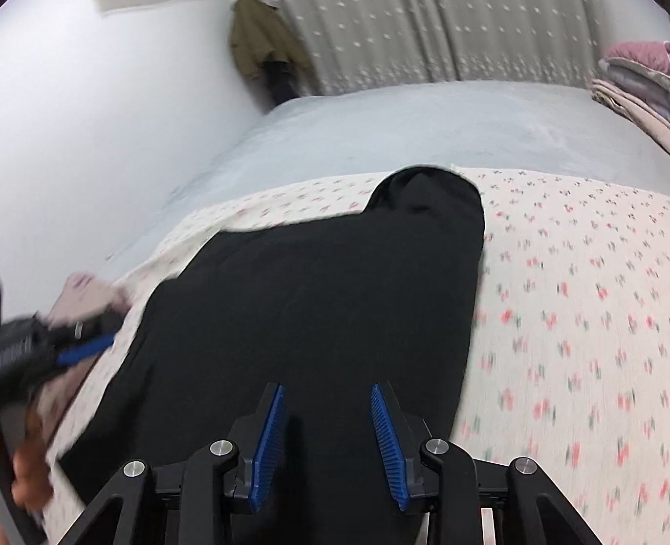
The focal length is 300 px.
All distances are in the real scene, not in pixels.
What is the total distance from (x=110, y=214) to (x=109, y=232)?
86mm

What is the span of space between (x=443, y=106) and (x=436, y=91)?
258 millimetres

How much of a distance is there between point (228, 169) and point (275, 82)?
1389mm

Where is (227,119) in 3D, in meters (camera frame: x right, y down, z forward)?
(-0.678, -1.012, 1.693)

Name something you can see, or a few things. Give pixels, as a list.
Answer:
- cherry-print sheet (596, 336)

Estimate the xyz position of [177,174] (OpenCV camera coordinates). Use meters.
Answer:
(-0.851, -0.563, 1.436)

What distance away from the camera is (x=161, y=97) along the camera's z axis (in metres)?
1.24

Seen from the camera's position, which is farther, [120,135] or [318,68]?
[318,68]

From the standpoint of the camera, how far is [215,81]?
1552mm

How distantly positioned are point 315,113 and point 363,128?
41.8cm

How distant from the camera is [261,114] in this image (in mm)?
1950

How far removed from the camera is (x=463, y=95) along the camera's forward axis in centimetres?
82.3

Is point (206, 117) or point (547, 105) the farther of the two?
point (206, 117)

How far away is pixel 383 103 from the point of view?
0.93 meters

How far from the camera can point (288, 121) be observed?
1.09 m

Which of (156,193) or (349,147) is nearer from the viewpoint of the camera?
(349,147)

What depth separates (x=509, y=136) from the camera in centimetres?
51.9

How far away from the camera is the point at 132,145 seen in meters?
1.16
